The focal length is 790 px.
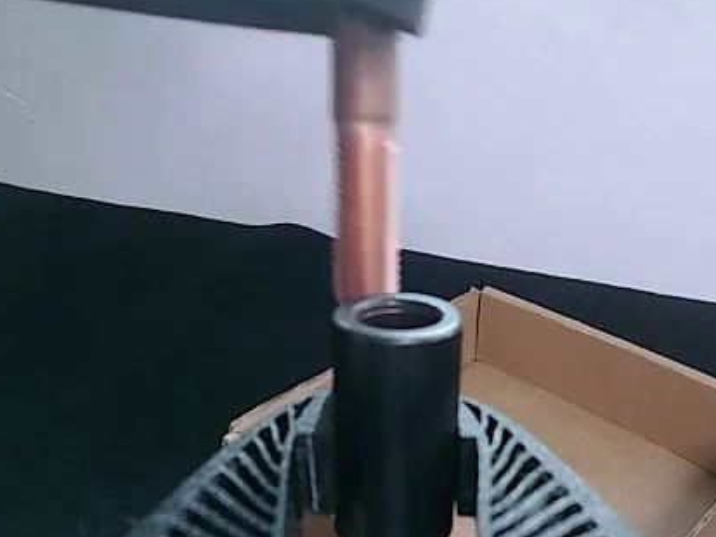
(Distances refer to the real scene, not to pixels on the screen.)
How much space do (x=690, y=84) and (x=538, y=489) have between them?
0.361 metres

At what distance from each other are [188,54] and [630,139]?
0.301 metres

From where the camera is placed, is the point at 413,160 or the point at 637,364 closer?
the point at 637,364

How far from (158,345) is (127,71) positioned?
0.217 m

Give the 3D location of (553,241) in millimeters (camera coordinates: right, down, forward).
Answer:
(122, -17, 484)

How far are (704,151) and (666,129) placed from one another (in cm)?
2.4

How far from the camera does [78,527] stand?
13.40 inches

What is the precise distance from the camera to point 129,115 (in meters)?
0.598

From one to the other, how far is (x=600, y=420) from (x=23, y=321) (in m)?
0.364

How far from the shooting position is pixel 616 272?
470 millimetres

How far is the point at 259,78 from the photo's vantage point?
1.749ft

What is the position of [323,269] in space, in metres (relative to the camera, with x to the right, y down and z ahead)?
(-0.024, 0.001, 0.556)

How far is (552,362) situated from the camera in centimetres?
37.6

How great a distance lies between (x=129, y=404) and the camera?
1.392 ft

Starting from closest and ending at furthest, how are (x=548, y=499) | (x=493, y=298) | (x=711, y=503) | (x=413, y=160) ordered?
(x=548, y=499), (x=711, y=503), (x=493, y=298), (x=413, y=160)

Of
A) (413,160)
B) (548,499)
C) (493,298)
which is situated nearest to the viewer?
(548,499)

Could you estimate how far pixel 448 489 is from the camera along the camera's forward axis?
0.400ft

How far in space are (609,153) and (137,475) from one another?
11.91 inches

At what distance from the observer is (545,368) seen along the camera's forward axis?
37.9 centimetres

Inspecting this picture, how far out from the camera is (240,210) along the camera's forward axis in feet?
1.953

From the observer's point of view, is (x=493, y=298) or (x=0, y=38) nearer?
(x=493, y=298)

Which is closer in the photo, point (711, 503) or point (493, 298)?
point (711, 503)

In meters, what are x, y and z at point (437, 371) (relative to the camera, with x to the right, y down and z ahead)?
(0.012, 0.015, 0.115)
